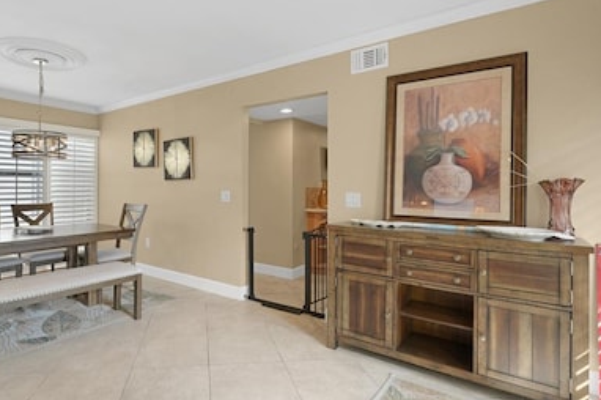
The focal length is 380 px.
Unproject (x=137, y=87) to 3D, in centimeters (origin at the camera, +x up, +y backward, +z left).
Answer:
(143, -442, 209)

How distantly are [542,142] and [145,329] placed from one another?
317 cm

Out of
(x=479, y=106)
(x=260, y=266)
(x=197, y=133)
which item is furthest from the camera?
(x=260, y=266)

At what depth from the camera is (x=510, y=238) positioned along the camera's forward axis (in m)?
2.37

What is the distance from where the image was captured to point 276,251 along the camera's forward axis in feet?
17.5

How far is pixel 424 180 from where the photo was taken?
2968 mm

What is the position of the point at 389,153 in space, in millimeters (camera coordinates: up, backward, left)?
(374, -3098, -645)

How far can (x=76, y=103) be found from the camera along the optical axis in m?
5.04

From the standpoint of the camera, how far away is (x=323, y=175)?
592 cm

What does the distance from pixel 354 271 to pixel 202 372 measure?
49.1 inches

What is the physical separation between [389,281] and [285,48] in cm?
221

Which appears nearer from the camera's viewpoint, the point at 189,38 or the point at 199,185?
the point at 189,38

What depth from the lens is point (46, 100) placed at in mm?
4692

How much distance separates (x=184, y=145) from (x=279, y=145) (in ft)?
4.66

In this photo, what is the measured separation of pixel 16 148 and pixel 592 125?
13.8 feet

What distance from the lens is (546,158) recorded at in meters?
2.65

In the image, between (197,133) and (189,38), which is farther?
(197,133)

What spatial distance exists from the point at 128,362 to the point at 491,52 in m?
3.27

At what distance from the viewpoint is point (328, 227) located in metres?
2.92

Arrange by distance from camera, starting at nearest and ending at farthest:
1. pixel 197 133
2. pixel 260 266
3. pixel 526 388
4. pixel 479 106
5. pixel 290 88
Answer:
pixel 526 388
pixel 479 106
pixel 290 88
pixel 197 133
pixel 260 266

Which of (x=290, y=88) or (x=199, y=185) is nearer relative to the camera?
(x=290, y=88)

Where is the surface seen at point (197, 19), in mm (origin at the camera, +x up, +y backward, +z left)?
(1393, -2747, 816)

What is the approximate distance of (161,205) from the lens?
472cm
